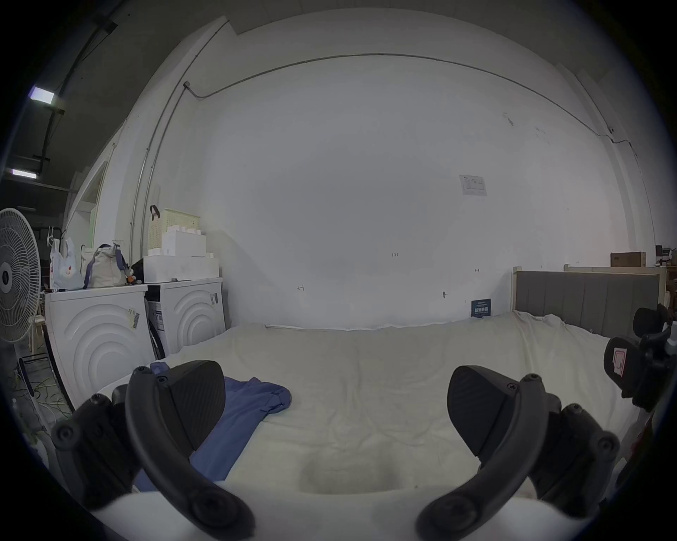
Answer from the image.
> Depth to the spot at <245, 284>, please. Report lengths in feet. Format: JSON
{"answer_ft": 4.6}
> Need to know how much deeper the spot at <177, 292> is than the spot at <355, 361>. Report lengths in feet. Format: JSON
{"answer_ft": 0.5}
> how far away is the spot at <364, 209> from the spot at <245, 284>
Report lengths in feet. Format: JSON
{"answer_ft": 3.4}
> From the viewpoint of this shot, is the spot at <251, 141> under 10 ft away? Format: JSON
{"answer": true}
> Is the camera more than 10 ft away from the spot at <300, 261>? Format: JSON
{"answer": false}
